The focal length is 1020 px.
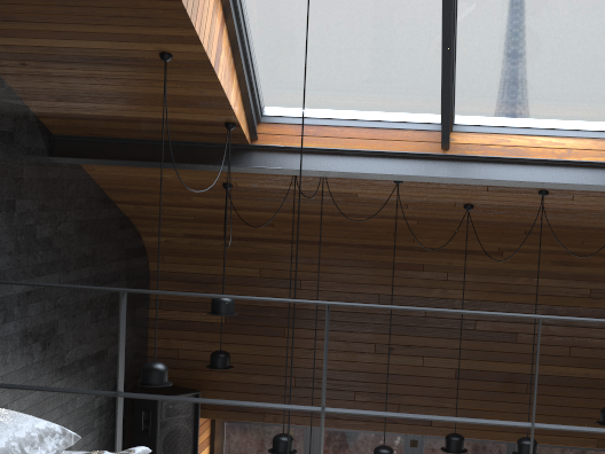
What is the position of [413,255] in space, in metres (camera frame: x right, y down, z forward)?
(0.95, 0.24, 8.69)

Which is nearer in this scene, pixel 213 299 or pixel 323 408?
pixel 323 408

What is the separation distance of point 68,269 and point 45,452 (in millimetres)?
4883

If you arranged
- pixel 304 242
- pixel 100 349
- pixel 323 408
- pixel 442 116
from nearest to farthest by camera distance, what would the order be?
1. pixel 323 408
2. pixel 442 116
3. pixel 100 349
4. pixel 304 242

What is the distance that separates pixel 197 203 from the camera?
8.18m

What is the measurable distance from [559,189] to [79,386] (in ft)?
12.7

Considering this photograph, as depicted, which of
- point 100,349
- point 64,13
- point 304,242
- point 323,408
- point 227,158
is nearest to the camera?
point 323,408

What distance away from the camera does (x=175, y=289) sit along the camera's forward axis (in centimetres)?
933

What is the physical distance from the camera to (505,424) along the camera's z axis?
4.33m

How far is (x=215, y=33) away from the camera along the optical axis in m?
5.94

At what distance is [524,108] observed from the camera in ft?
21.7

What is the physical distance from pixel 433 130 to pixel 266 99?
115cm

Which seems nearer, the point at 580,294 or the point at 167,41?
the point at 167,41

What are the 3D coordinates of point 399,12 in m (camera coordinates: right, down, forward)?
(0.59, -1.29, 6.16)

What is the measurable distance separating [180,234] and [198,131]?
2265 mm

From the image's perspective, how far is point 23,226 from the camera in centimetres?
677

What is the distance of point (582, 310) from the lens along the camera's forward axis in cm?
870

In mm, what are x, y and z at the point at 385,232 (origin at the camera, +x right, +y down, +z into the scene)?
(684, 43, 8331)

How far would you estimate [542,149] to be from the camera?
21.7 ft

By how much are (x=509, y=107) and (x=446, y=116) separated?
1.54 ft

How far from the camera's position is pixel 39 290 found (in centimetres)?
705

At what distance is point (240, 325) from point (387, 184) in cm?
256
